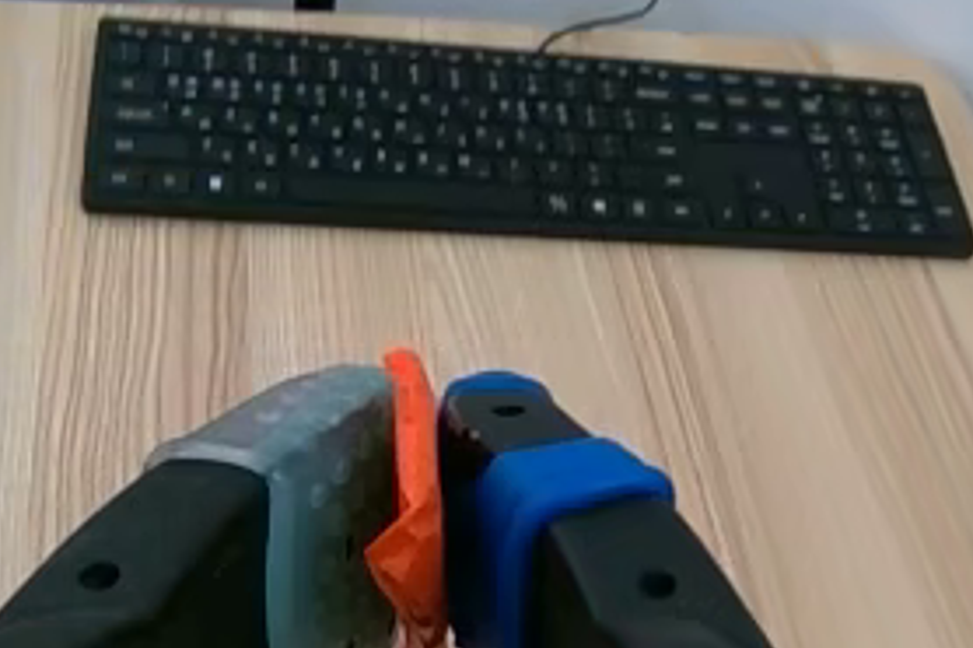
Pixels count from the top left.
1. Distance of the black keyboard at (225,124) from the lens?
602 millimetres
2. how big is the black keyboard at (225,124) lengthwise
407 millimetres
